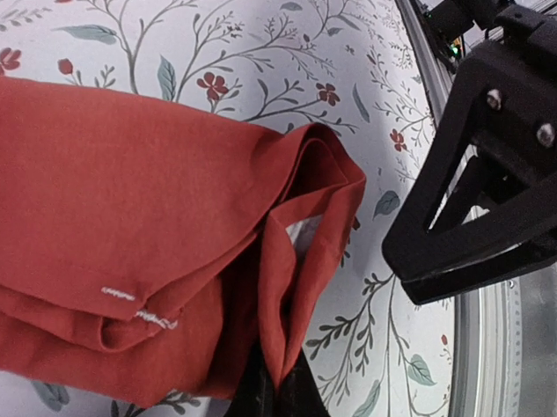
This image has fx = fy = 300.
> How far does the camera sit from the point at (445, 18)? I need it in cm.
34.7
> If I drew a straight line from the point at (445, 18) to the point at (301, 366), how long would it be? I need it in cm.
49.9
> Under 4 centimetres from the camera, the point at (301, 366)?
nope
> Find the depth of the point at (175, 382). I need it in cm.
6.7
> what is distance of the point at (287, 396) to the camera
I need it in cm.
6.5
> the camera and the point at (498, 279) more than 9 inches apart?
nope
